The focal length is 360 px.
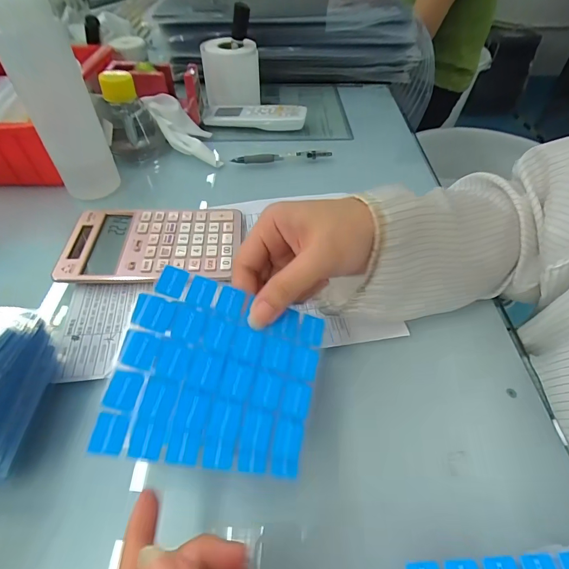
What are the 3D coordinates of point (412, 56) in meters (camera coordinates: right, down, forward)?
(0.227, -0.407, 0.637)

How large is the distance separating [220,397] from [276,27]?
0.674m

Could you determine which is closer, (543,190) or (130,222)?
(543,190)

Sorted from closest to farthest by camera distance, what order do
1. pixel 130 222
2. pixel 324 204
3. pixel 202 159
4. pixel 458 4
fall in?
pixel 324 204 → pixel 130 222 → pixel 202 159 → pixel 458 4

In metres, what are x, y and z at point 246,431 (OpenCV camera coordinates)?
(-0.022, 0.083, 0.202)

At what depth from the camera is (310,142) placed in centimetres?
54.2

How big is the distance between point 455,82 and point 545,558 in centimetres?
118.5

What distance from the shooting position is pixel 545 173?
0.992 feet

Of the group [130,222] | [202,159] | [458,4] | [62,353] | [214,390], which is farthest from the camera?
[458,4]

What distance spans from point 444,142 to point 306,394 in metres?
1.031

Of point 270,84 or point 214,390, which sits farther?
point 270,84

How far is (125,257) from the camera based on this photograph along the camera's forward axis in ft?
1.162

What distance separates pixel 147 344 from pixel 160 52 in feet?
2.325

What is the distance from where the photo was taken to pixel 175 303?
22.0 cm

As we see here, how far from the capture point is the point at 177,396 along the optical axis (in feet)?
0.654

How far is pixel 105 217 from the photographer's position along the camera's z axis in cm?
39.9

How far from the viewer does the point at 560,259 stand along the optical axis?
10.38 inches

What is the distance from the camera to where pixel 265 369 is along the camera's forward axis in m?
0.220

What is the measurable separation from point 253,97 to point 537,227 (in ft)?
1.673

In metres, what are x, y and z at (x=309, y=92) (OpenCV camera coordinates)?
(0.046, -0.359, 0.669)

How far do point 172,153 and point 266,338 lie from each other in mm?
398

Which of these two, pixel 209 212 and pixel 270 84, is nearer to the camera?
pixel 209 212

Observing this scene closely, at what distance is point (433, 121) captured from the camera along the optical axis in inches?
41.36
